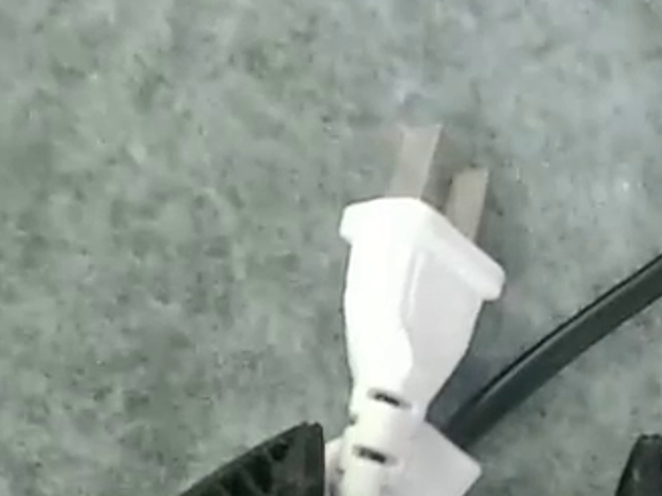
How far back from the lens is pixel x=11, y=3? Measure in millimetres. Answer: 139 millimetres
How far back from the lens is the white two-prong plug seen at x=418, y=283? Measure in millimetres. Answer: 117 millimetres
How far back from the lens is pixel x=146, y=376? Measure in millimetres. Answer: 138 millimetres
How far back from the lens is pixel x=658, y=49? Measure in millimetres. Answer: 134 millimetres
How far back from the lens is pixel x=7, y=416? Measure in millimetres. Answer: 139 millimetres
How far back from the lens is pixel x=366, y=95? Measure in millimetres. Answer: 136 millimetres
